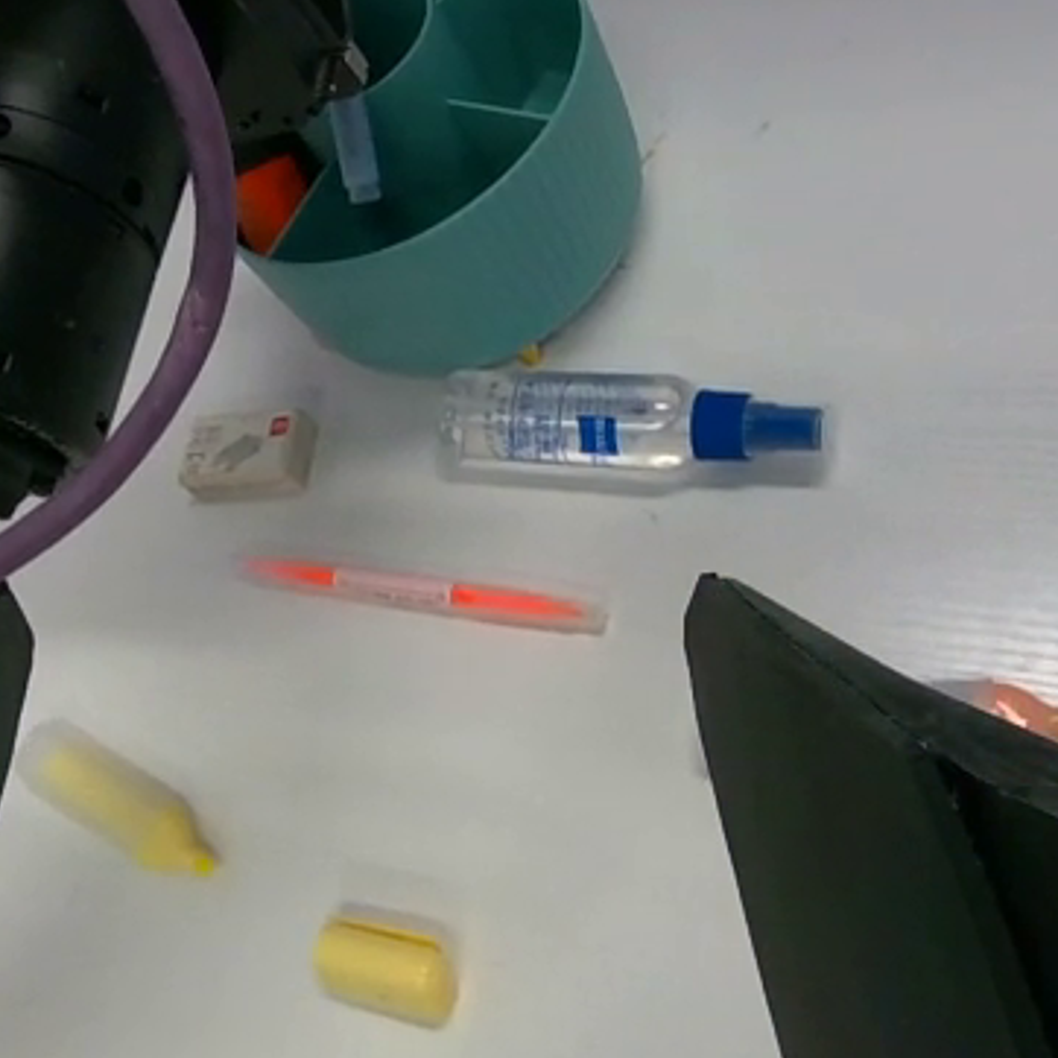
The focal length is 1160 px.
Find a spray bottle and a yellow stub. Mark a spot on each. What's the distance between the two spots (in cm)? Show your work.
Spray bottle: pixel (609, 422), depth ≈ 37.4 cm
Yellow stub: pixel (390, 965), depth ≈ 33.2 cm
Gap across the image ≈ 17.3 cm
Depth gap = 37.4 - 33.2 = 4.2 cm
Straight-line distance = √(gap across the image² + depth gap²) = √(17.3² + 4.2²) = 17.8 cm
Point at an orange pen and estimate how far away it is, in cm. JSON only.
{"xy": [428, 597], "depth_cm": 40.2}
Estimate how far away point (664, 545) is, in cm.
37.5
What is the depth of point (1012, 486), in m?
0.34
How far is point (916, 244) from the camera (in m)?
0.39
